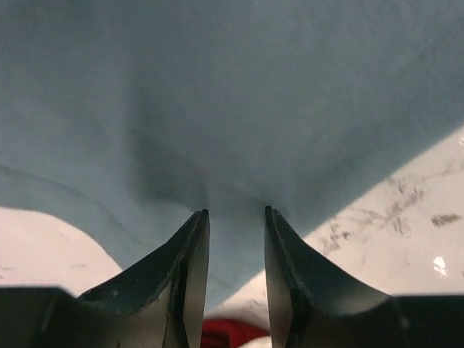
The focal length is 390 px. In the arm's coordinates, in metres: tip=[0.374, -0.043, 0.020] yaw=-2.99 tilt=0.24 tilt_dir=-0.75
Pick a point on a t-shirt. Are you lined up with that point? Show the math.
T-shirt: at (119, 81)
Where the gripper would land: (239, 198)
Error right in the image: about -0.039 m
Error up in the image: about 0.049 m
Image right, in the arm's axes = (cos(yaw), sin(yaw)) = (cos(-2.99), sin(-2.99)) = (-0.989, -0.151)
Image up, in the arm's axes = (-sin(yaw), cos(yaw)) = (0.151, -0.989)
Move = error right * image right + error up * image up = -0.039 * (-0.989, -0.151) + 0.049 * (0.151, -0.989) = (0.046, -0.043) m
Target = tip + move = (0.374, -0.043) + (0.046, -0.043) = (0.420, -0.086) m
Length of the move = sqrt(0.046^2 + (-0.043)^2) = 0.063 m
Lined up (within 0.02 m)? 0.063 >= 0.02, so no
